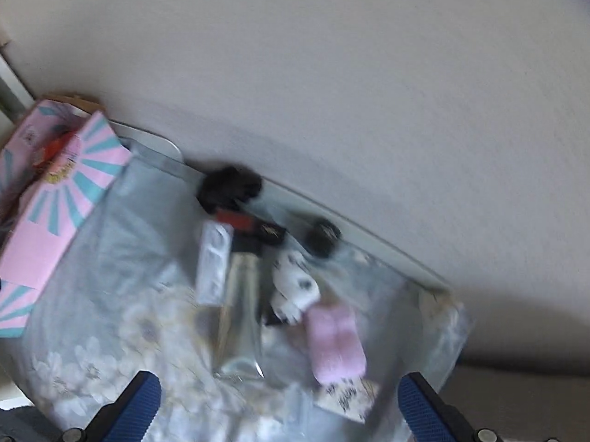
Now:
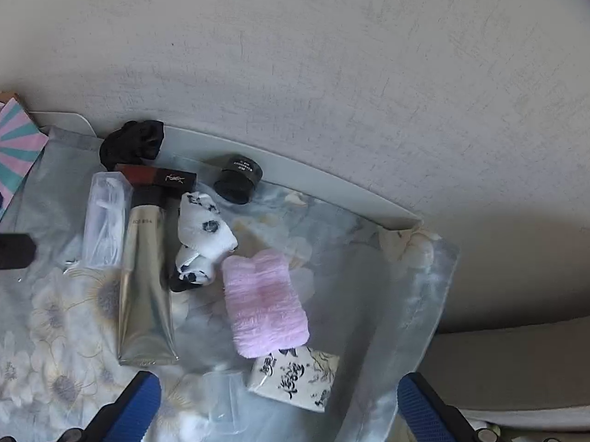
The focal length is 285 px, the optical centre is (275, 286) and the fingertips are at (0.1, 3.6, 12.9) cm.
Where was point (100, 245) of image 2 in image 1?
[208, 283]
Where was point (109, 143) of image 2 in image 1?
[210, 186]
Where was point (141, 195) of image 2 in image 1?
[241, 242]
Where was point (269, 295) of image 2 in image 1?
[342, 340]
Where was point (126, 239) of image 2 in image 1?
[228, 280]
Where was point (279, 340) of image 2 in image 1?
[345, 373]
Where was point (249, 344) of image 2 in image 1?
[324, 374]
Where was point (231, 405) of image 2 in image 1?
[298, 413]
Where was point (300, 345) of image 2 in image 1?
[356, 376]
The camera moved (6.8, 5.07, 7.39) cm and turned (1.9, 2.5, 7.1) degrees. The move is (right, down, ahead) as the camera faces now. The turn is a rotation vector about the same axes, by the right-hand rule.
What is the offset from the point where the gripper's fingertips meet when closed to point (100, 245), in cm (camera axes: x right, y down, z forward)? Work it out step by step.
Match in image 1: (208, 283)
Lens distortion: too large to triangulate
Estimated depth: about 20.5 cm
Right of the camera: about -14.7 cm
Down from the camera: about -3.5 cm
Offset = (right, down, depth) - fingertips = (-14.7, -3.5, 20.5) - (0.1, 3.6, 12.9) = (-14.8, -7.1, 7.6) cm
Between the fingers? no
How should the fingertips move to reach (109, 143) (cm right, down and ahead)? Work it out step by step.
Match in image 1: (210, 186)
Lens distortion: too large to triangulate
Estimated depth: about 19.6 cm
Right of the camera: about -14.7 cm
Down from the camera: about -12.7 cm
Offset = (right, down, depth) - fingertips = (-14.7, -12.7, 19.6) - (0.1, 3.6, 12.9) = (-14.8, -16.3, 6.7) cm
Between the fingers? no
